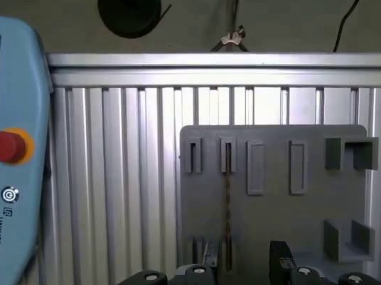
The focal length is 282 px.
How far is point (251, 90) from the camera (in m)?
0.31
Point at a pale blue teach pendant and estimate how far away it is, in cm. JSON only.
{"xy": [16, 169], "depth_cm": 27.7}
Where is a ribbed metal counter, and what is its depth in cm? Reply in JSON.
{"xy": [101, 169], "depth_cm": 31.2}
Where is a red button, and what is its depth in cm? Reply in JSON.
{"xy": [8, 146], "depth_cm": 25.9}
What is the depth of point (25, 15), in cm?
108.3
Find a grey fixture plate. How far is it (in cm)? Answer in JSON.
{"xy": [307, 218], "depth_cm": 31.5}
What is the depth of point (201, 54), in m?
0.31
